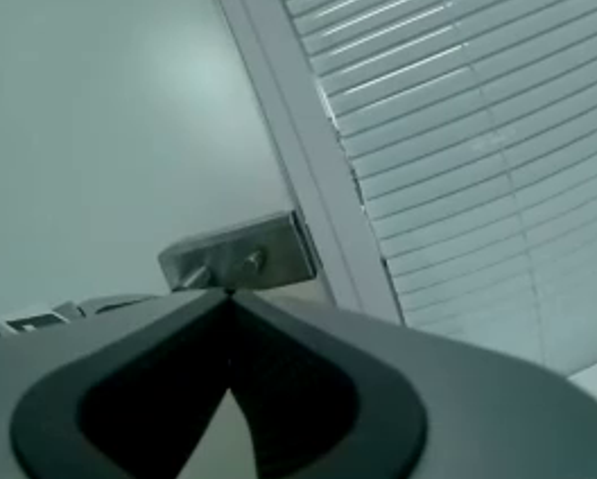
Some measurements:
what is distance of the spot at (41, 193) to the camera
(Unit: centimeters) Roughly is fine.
41 cm.
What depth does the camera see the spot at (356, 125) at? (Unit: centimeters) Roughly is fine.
33 cm.
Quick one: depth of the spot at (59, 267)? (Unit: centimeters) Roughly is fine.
45 cm.
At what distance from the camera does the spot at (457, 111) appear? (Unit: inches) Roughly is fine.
12 in.
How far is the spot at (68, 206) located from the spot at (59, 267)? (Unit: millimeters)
107 mm.
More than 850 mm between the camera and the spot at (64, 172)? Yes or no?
No.
